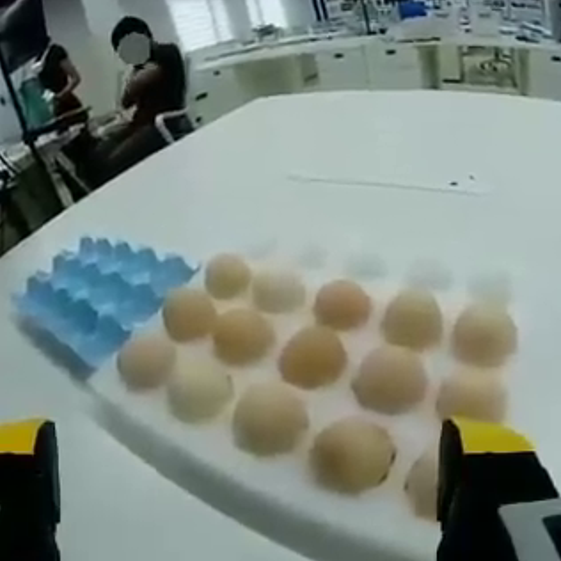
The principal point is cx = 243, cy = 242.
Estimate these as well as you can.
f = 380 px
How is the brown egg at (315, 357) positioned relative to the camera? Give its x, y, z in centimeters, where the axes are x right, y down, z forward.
4.2, 6.7, 22.8

